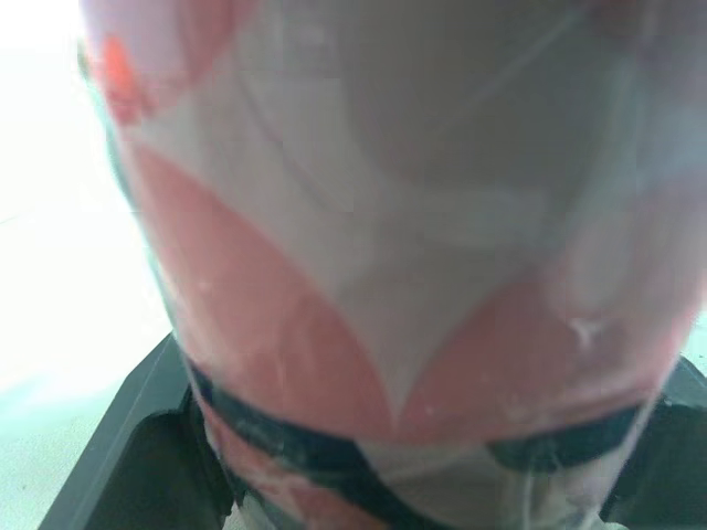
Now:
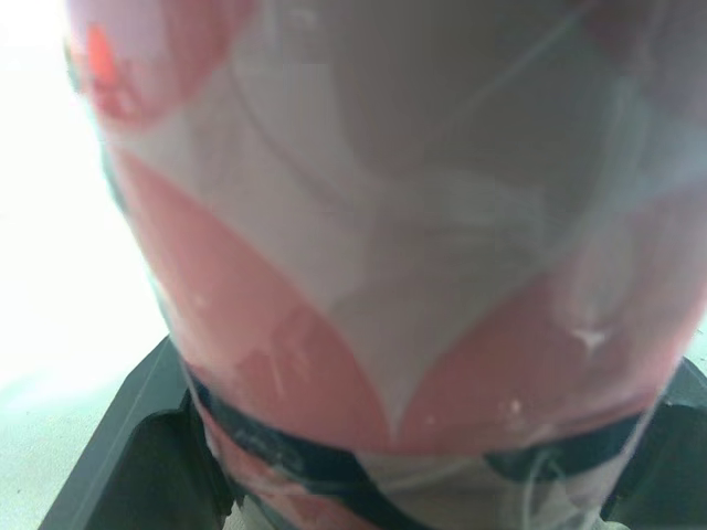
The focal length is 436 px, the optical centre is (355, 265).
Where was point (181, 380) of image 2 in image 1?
[182, 378]
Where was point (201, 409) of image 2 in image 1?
[202, 403]
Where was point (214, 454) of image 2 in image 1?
[215, 449]
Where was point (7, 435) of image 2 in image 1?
[10, 433]
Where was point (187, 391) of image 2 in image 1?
[188, 389]
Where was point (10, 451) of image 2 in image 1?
[14, 448]
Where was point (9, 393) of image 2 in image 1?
[12, 391]
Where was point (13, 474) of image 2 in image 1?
[17, 471]
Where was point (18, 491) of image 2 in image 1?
[21, 488]
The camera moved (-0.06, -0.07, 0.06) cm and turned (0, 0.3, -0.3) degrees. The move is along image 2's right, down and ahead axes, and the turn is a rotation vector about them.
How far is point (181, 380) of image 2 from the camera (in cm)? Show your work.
In image 1: (182, 378)
Lens distortion: small
With the camera's turn undone = (182, 378) rotated by (0, -0.3, 0.3) degrees = (179, 377)
Parallax in y = 377 - 380 = -3 px, too small to triangulate
Depth by eye ≈ 6.2 cm
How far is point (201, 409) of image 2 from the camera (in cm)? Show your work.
In image 1: (202, 403)
Lens distortion: small
With the camera's turn undone = (202, 403) rotated by (0, -0.3, 0.3) degrees = (199, 402)
Parallax in y = 402 - 409 = -7 px, too small to triangulate
Depth by eye ≈ 6.4 cm
